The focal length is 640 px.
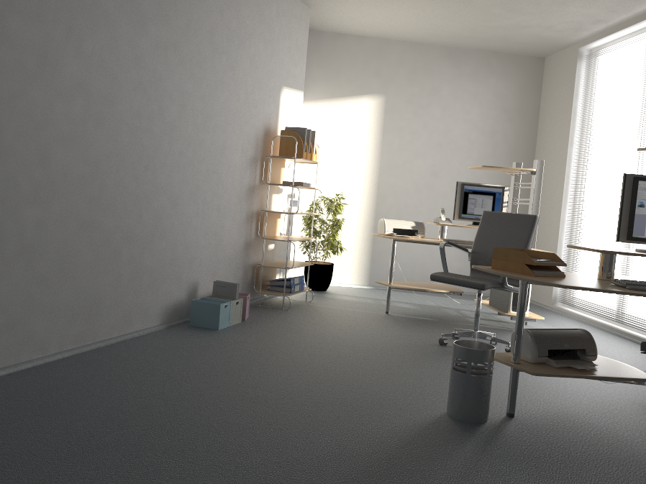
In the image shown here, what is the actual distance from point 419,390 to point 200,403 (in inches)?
49.7

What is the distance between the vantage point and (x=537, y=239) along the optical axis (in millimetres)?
7695

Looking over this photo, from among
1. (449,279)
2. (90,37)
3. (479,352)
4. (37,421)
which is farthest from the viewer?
(449,279)

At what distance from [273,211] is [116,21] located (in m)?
2.32

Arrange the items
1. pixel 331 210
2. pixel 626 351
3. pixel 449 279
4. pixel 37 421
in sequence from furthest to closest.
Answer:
pixel 331 210
pixel 626 351
pixel 449 279
pixel 37 421

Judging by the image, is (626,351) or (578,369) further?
(626,351)

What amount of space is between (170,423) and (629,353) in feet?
12.9

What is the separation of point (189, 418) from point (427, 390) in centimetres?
141

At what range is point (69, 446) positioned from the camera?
2465 mm

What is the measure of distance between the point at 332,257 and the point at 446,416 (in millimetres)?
4567

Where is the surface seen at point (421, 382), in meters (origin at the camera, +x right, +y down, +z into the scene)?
(0.59, 0.83, 3.79)

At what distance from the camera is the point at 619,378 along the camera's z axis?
124 inches

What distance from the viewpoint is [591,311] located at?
6664 millimetres

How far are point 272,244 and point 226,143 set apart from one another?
1.41 m

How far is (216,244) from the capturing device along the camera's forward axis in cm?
528

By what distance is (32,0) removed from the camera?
10.5ft

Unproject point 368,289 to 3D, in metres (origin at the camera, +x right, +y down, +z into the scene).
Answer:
(0.55, 0.57, 7.62)

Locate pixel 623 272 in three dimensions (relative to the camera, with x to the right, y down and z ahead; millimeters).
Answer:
(2838, 285, 6032)

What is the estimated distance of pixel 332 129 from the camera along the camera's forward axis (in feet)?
24.8

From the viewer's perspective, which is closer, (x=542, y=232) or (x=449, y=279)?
(x=449, y=279)

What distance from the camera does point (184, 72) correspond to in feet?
15.0

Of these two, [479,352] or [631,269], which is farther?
[631,269]

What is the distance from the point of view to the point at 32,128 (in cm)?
330
